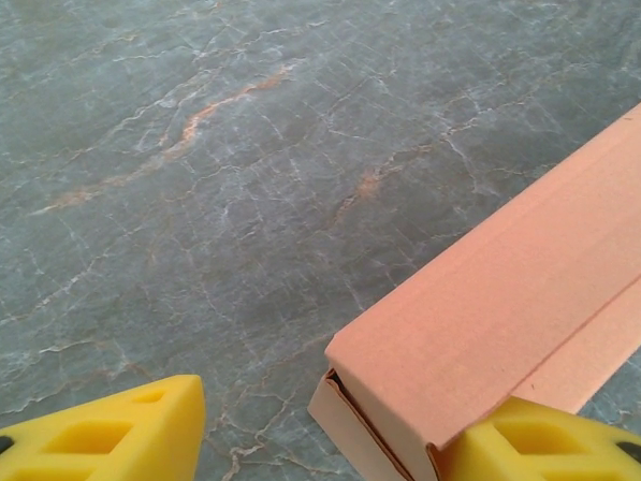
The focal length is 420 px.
1. How far away from the viewer does the surface at (427, 245) sit?
I'd estimate 22.8 centimeters.
2. Which one's nearer, the surface at (9, 250) or the surface at (145, 67)?
The surface at (9, 250) is closest.
3. please estimate depth for the surface at (362, 278)
21.8 centimeters, roughly.
4. What's nearer the camera in this picture, the surface at (295, 254) or the surface at (552, 76)?
the surface at (295, 254)
